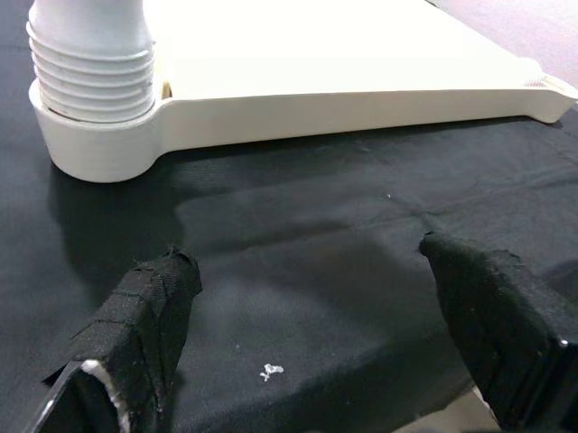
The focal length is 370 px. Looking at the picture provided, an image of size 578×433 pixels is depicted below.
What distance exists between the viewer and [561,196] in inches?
12.86

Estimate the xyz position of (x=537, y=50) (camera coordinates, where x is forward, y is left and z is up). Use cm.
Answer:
(65.1, -44.0, 29.9)

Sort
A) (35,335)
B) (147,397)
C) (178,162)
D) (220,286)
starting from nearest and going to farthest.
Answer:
(147,397) → (35,335) → (220,286) → (178,162)

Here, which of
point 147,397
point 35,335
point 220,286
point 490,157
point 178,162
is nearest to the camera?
point 147,397

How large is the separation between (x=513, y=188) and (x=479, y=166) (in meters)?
0.034

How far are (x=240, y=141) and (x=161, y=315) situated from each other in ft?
0.639

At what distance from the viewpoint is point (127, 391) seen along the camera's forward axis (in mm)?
67

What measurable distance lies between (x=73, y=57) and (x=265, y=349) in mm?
151

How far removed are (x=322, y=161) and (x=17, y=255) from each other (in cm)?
19.2

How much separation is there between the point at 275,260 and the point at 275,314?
0.106ft

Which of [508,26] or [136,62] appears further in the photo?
[508,26]

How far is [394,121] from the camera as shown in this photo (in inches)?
12.76

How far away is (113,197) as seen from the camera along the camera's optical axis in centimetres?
20.0

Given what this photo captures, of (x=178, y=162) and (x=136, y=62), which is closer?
(x=136, y=62)

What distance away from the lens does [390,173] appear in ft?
0.943

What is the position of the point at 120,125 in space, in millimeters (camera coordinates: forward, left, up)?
(181, 85, 45)

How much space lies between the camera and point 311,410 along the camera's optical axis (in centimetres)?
16.6

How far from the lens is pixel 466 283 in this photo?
0.281ft

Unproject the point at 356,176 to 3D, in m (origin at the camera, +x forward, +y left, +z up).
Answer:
(0.272, -0.048, 0.030)

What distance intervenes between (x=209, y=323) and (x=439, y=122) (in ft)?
0.984

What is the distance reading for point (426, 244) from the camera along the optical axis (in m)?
0.109

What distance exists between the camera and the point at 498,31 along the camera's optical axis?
691mm

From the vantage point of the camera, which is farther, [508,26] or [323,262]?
[508,26]
